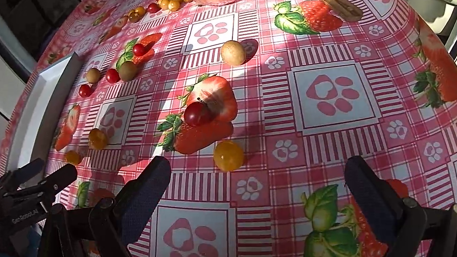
**How wide is the round yellow-orange cherry tomato at <229, 155> where the fingers would close on it? Give it in centimeters. Leave out the unit.**
2.3

**At what distance from the camera does the round yellow-orange cherry tomato at <229, 155> appear? Give it in centimeters. Leave out the unit.**
14.5

